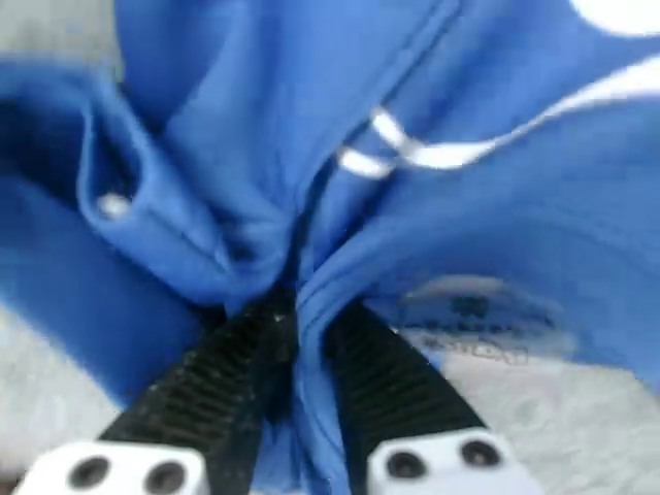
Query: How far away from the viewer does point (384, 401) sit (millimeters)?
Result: About 90 millimeters
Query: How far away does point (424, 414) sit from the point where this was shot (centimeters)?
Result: About 8.7 centimeters
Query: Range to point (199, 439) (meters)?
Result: About 0.081 meters
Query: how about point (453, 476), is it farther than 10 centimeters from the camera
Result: No
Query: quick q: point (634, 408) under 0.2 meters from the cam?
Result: Yes
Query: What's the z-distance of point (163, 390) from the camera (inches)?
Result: About 3.6 inches
